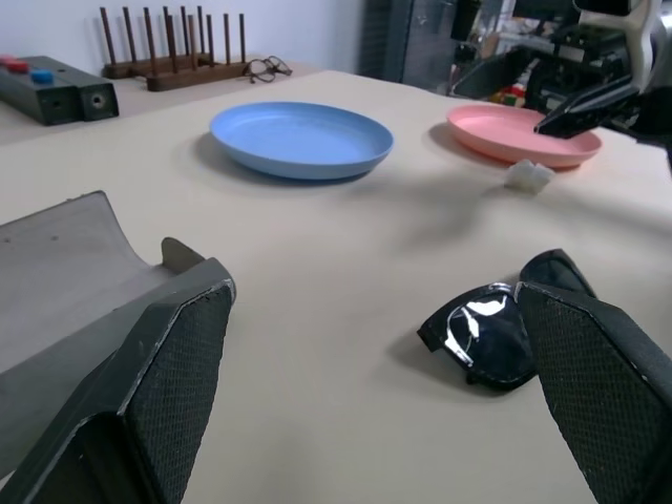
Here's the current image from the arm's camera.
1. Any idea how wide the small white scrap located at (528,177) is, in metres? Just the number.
0.039
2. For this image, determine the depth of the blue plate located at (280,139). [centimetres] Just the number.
45.3
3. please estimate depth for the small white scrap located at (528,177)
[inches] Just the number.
15.8
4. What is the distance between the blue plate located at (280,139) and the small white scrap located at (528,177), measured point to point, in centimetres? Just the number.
25.9
